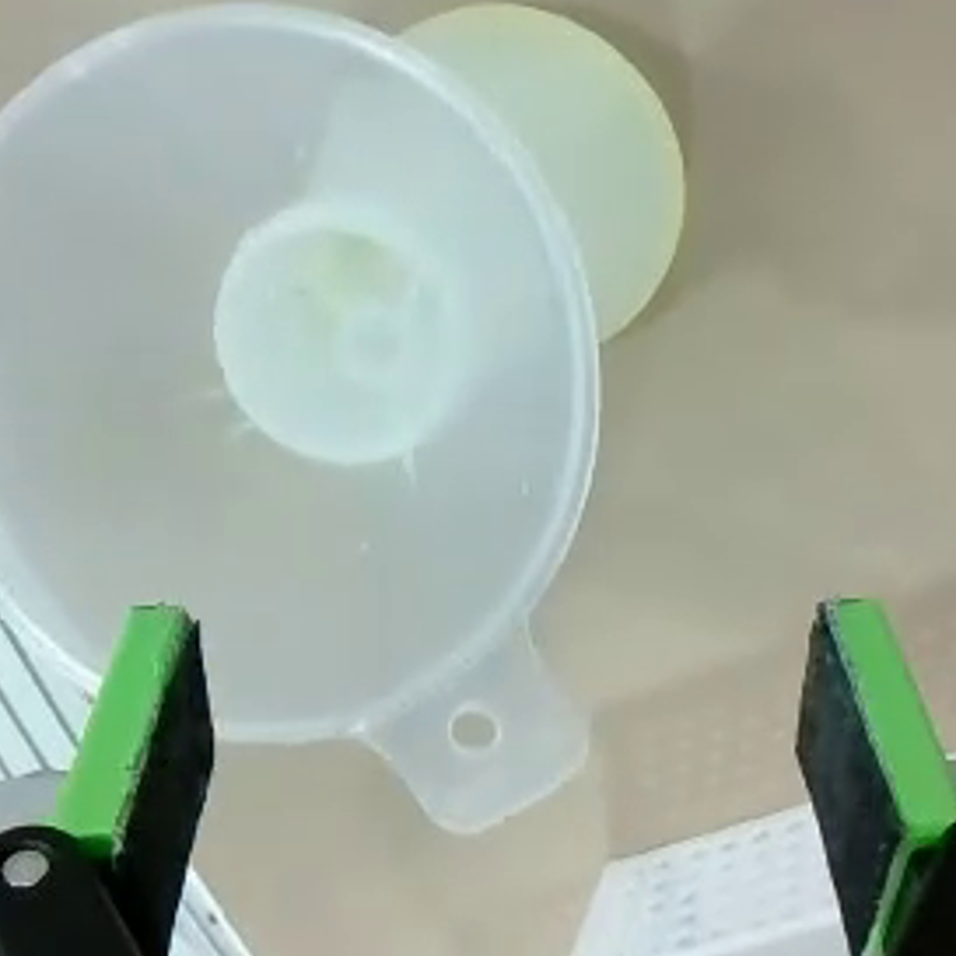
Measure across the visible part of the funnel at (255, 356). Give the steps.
Actual span ≈ 9.9 cm
Endpoints: (240, 735), (270, 7)
Span in the image = sqrt((270 - 240)^2 + (735 - 7)^2) = 729 px
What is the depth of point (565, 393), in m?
0.160
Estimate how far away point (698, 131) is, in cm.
35.4
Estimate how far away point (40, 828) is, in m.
0.099
